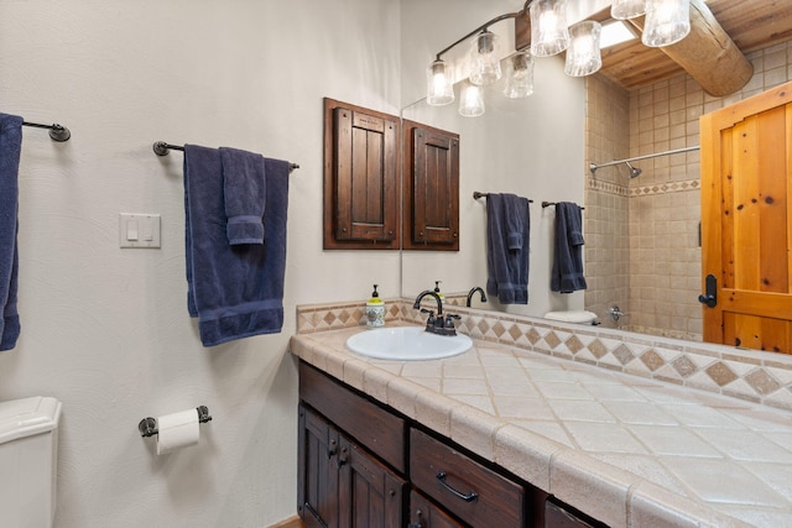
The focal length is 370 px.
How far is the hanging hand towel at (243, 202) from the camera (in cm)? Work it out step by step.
Edge pixels: (241, 150), (247, 245)
Real span: about 32.2 cm
Span in the image = sqrt((247 - 241)^2 + (245 - 150)^2) = 95 px
Distance = focal length * real span / span in the image = 370 * 32.2 / 95 = 125.4 cm
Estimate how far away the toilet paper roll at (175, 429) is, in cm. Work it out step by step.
Edge pixels: (196, 408), (157, 453)
Real span: about 19.0 cm
Span in the image = sqrt((196 - 157)^2 + (453 - 408)^2) = 60 px
Distance = focal length * real span / span in the image = 370 * 19.0 / 60 = 117.2 cm
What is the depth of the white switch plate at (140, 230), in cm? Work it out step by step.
Edge pixels: (119, 230), (160, 230)
Real span: about 13.5 cm
Span in the image = 160 - 119 = 41 px
Distance = focal length * real span / span in the image = 370 * 13.5 / 41 = 121.8 cm
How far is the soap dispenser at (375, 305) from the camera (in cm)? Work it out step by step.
Edge pixels: (375, 284), (375, 327)
Real span: about 19.2 cm
Span in the image = 327 - 284 = 43 px
Distance = focal length * real span / span in the image = 370 * 19.2 / 43 = 165.2 cm
